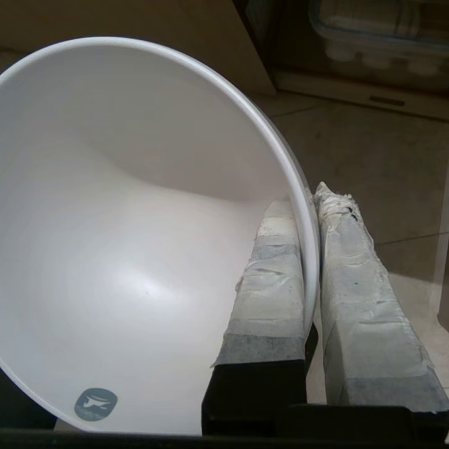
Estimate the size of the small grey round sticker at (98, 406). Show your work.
Actual size ≈ 1.1 cm
Opposite edges: (80, 395), (109, 413)
Size in the image = √((109 − 80)² + (413 − 395)²) = 34 px
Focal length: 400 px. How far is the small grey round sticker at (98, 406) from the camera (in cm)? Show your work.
Distance from the camera = focal length × actual size ÷ size in the image = 400 × 1.1 ÷ 34 = 12.9 cm
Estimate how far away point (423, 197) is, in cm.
88.6
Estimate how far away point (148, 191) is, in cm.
16.5
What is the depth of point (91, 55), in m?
0.11
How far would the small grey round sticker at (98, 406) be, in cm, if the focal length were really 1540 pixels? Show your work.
Distance from the camera = focal length × actual size ÷ size in the image = 1540 × 1.1 ÷ 34 = 49.8 cm
